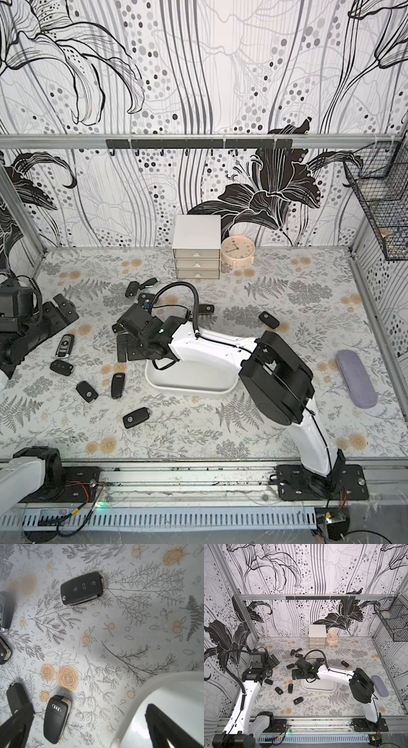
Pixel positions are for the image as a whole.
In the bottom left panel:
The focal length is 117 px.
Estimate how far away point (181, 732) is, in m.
0.066
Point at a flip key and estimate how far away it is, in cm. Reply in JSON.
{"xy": [83, 587], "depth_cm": 16.6}
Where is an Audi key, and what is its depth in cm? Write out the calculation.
Pixel: (57, 718)
Opposite edges: (44, 715), (66, 722)
Apparent size = sqrt((66 - 44)**2 + (722 - 715)**2) = 23 px
Physical size ~ 3.4 cm
Distance = focal length * physical size / apparent size = 117 * 3.4 / 23 = 17.3 cm
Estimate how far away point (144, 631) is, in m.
0.151
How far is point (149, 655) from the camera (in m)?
0.148
